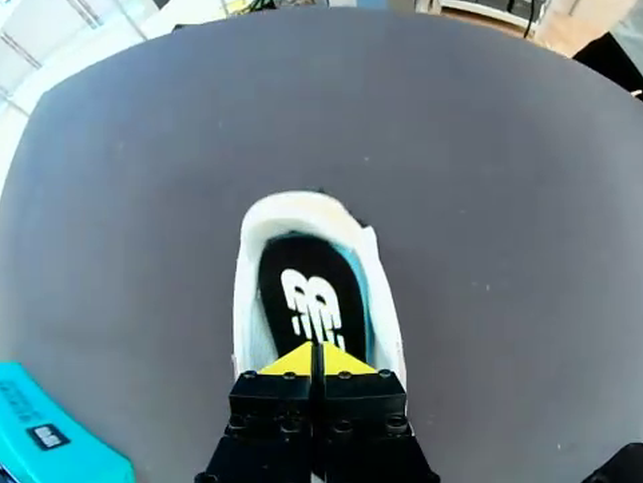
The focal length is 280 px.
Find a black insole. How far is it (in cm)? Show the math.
Pixel: (308, 281)
Edges: (261, 298), (361, 298)
Span in the image = 361 - 261 = 100 px
True span ~ 5.4 cm
Depth = focal length * true span / span in the image = 280 * 5.4 / 100 = 15.1 cm
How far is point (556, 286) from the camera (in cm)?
19.7
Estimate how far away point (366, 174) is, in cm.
24.5
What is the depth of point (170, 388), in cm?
22.3
